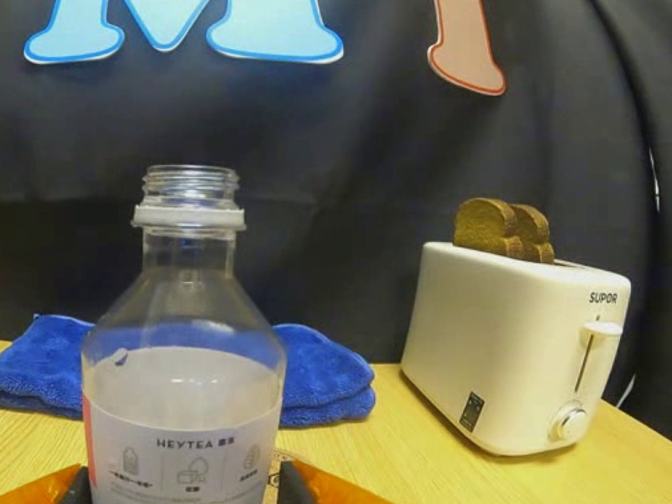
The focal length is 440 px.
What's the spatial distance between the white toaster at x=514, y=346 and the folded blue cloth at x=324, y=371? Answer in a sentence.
As the crow flies, the white toaster at x=514, y=346 to the folded blue cloth at x=324, y=371 is 168 millimeters.

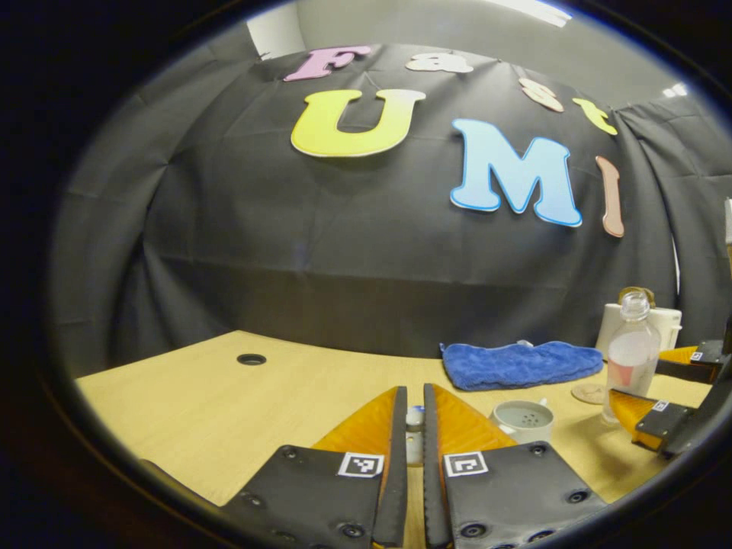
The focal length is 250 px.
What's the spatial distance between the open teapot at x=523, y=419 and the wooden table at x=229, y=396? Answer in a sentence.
As the crow flies, the open teapot at x=523, y=419 to the wooden table at x=229, y=396 is 335 millimeters.

